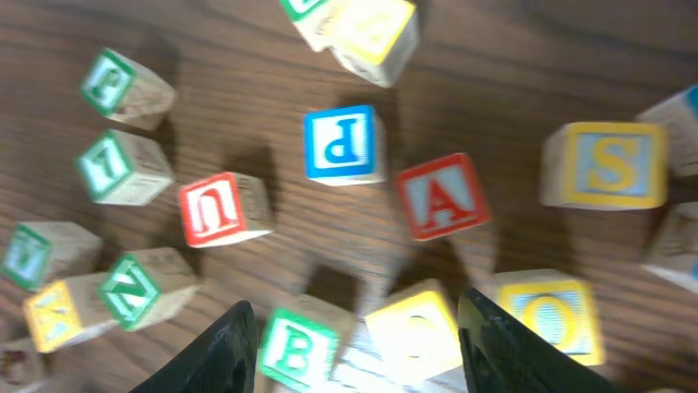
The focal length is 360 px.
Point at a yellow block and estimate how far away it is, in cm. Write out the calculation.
Pixel: (49, 307)
Edge pixels: (42, 289), (60, 344)
Size in the image = √((60 - 42)² + (344 - 289)²) = 58 px
Actual size ≈ 3.1 cm
Distance = focal length · actual size / size in the image = 360 · 3.1 / 58 = 19.2 cm
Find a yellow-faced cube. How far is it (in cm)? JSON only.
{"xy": [543, 296], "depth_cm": 12.8}
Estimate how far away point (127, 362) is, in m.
0.21
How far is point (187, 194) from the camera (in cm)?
17.2
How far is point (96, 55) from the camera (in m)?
0.23
